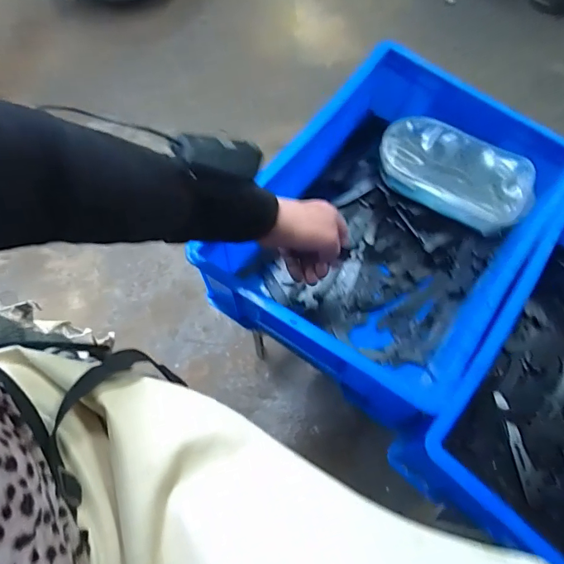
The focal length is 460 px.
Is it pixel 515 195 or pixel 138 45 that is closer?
pixel 515 195

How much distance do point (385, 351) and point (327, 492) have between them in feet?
0.778

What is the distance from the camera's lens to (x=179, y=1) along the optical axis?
183.3 cm

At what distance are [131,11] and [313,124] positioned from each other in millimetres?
1689

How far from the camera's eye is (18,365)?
0.345m

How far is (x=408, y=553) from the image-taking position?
1.177 feet

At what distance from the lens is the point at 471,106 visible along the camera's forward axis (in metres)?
0.619

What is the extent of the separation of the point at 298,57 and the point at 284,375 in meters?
1.289

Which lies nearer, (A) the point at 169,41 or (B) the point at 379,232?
(B) the point at 379,232

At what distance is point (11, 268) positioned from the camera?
131.0cm

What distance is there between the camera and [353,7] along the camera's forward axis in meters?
1.806

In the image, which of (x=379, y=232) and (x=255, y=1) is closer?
(x=379, y=232)

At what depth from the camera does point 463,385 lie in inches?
17.21

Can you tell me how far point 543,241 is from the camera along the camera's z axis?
0.527 meters

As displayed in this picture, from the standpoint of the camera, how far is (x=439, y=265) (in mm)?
625

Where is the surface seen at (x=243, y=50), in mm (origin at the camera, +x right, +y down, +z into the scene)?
(-153, -922, 1850)

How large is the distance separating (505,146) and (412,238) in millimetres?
170

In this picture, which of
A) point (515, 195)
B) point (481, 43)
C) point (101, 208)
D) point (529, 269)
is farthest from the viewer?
point (481, 43)

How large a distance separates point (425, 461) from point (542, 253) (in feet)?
0.859

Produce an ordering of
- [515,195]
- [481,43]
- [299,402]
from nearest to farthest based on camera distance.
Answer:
[515,195]
[299,402]
[481,43]

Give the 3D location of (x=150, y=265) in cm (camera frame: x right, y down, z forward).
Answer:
(-38.1, -4.9, 134.0)

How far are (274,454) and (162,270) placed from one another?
1031mm

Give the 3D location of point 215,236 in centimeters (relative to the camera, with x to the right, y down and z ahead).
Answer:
(-6.0, -4.1, 41.6)
